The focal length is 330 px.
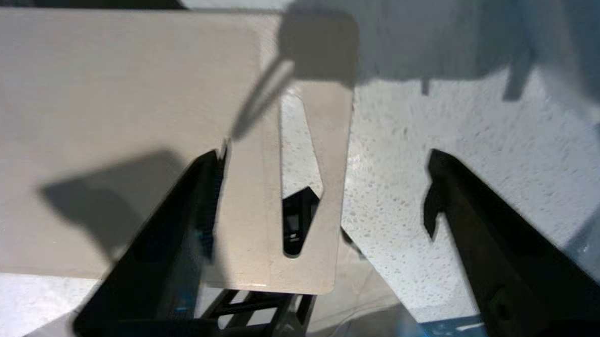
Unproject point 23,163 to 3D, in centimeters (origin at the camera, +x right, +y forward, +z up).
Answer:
(-21.8, 24.8, 0.4)

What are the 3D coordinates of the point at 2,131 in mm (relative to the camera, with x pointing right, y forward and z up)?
(-223, 235, 28)

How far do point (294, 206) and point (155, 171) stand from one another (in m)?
0.12

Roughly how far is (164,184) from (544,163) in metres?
0.29

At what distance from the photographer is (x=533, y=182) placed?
0.801 feet

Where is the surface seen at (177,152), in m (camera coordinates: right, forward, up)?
(-0.094, 0.245, 0.012)

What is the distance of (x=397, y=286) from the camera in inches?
12.33

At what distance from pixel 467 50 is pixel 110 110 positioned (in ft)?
0.80

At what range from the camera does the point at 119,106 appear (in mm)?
225

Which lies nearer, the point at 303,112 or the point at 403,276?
the point at 303,112

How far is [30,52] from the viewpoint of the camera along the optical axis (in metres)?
0.21

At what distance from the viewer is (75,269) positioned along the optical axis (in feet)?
1.00

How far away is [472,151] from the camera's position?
235 mm

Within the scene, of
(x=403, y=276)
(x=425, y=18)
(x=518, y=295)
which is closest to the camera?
(x=518, y=295)

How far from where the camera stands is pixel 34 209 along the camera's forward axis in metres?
0.27

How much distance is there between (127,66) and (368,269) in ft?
0.85

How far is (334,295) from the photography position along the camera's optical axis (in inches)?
12.62

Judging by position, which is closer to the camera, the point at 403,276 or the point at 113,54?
the point at 113,54

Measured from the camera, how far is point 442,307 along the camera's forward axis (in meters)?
0.32

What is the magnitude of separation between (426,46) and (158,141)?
19.7 cm

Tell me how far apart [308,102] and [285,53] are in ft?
0.12

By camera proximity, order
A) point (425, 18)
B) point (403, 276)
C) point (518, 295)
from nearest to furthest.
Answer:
1. point (518, 295)
2. point (425, 18)
3. point (403, 276)

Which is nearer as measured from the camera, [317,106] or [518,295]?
[518,295]
